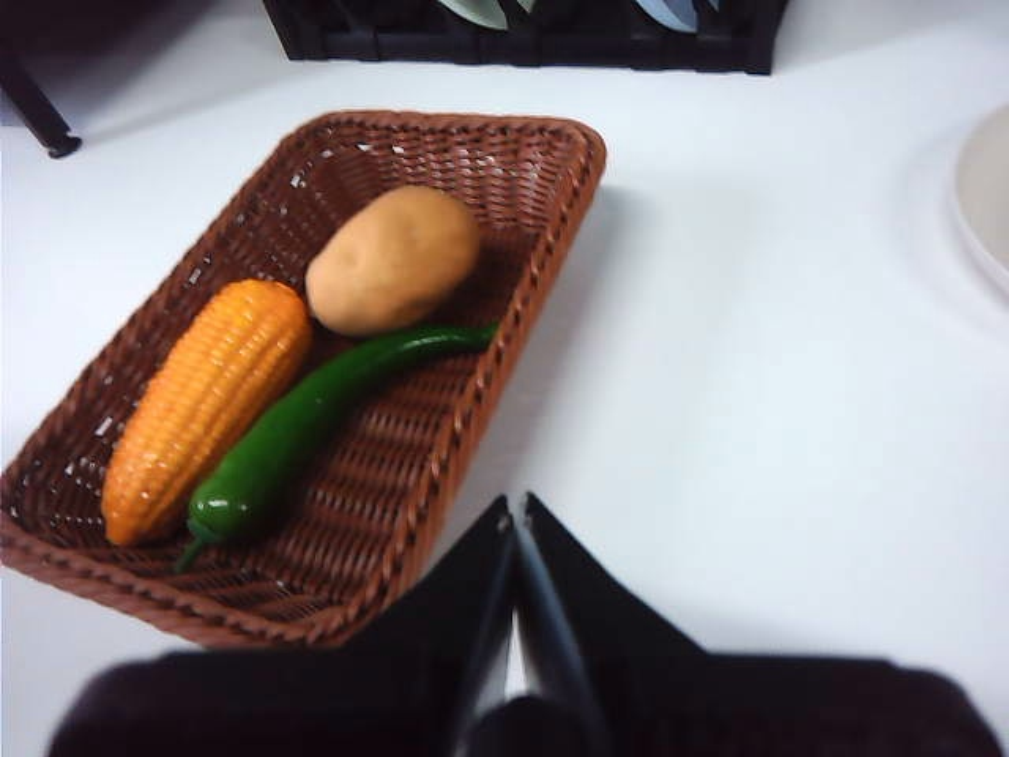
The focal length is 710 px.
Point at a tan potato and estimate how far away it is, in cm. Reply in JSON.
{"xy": [391, 257], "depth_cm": 32.7}
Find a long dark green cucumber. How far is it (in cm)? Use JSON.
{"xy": [308, 423], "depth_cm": 31.6}
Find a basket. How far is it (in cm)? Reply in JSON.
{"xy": [521, 284], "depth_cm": 31.0}
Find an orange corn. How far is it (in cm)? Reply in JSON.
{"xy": [207, 402], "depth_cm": 31.4}
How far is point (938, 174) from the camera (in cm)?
39.9
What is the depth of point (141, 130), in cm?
61.8
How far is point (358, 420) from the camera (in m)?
0.345
